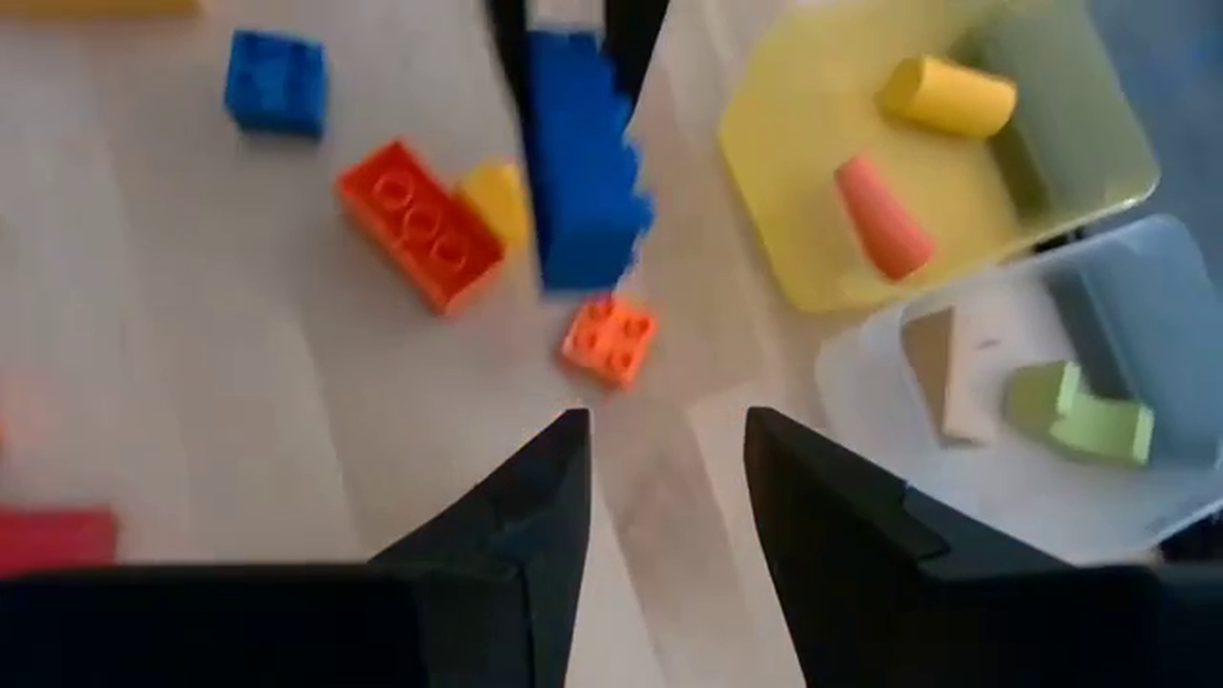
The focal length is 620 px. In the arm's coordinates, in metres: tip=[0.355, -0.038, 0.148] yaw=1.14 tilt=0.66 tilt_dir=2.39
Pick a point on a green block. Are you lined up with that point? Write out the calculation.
Green block: pixel (1097, 429)
Spot straight below the gripper: (546, 486)
Offset right in the picture ~ 0.280 m
Offset up in the picture ~ 0.032 m
Picture right, in the arm's axes = (cos(yaw), sin(yaw)) = (cos(1.14), sin(1.14)) = (0.418, 0.909)
Picture up, in the arm's axes = (-sin(yaw), cos(yaw)) = (-0.909, 0.418)
Move = offset right * picture right + offset up * picture up = 0.280 * (0.418, 0.909) + 0.032 * (-0.909, 0.418) = (0.088, 0.268) m
Goal = tip + move = (0.355, -0.038) + (0.088, 0.268) = (0.443, 0.230) m
Distance to move = sqrt(0.088**2 + 0.268**2) = 0.282 m
Lined up (within 0.02 m)? 0.282 >= 0.02, so no
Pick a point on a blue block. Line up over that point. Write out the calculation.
Blue block: pixel (278, 64)
Spot straight below the gripper: (546, 486)
Offset right in the picture ~ -0.113 m
Offset up in the picture ~ 0.154 m
Picture right, in the arm's axes = (cos(yaw), sin(yaw)) = (cos(1.14), sin(1.14)) = (0.418, 0.909)
Picture up, in the arm's axes = (-sin(yaw), cos(yaw)) = (-0.909, 0.418)
Move = offset right * picture right + offset up * picture up = -0.113 * (0.418, 0.909) + 0.154 * (-0.909, 0.418) = (-0.187, -0.038) m
Goal = tip + move = (0.355, -0.038) + (-0.187, -0.038) = (0.168, -0.076) m
Distance to move = sqrt((-0.187)**2 + (-0.038)**2) = 0.191 m
Lined up before the move (within 0.02 m)? 0.191 >= 0.02, so no
